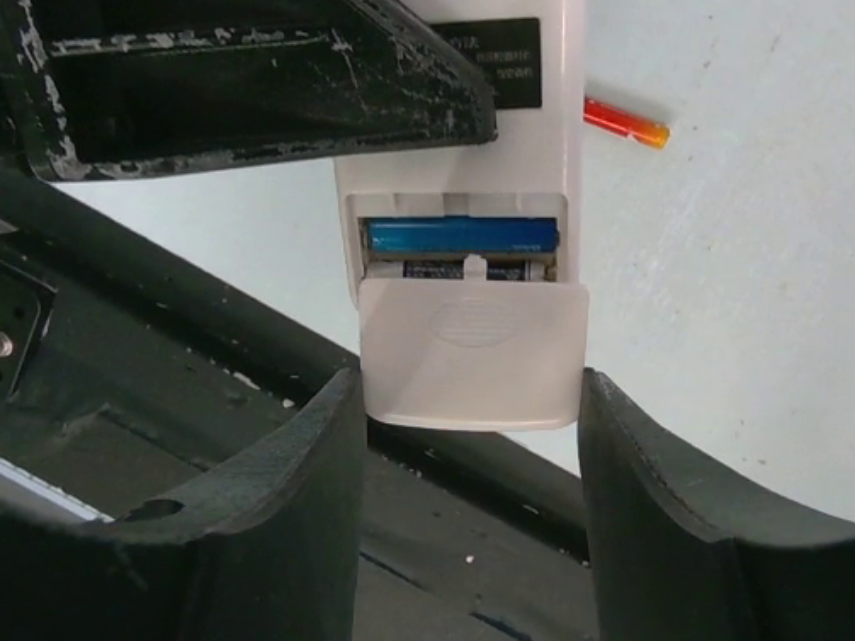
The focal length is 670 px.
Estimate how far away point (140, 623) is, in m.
0.052
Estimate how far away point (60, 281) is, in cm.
34.1
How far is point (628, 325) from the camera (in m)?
0.322
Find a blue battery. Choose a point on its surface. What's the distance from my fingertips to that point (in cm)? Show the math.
Where the fingertips would meet: at (476, 384), depth ≈ 14.9 cm
Blue battery: at (424, 235), depth ≈ 14.6 cm
Ahead = object depth − fingertip depth = 14.6 − 14.9 = -0.3 cm
Right of the fingertips ≈ -1.1 cm
Down from the fingertips ≈ -3.3 cm
Total distance = √(ahead² + right² + down²) = √((-0.3)² + (-1.1)² + (-3.3)²) = 3.5 cm
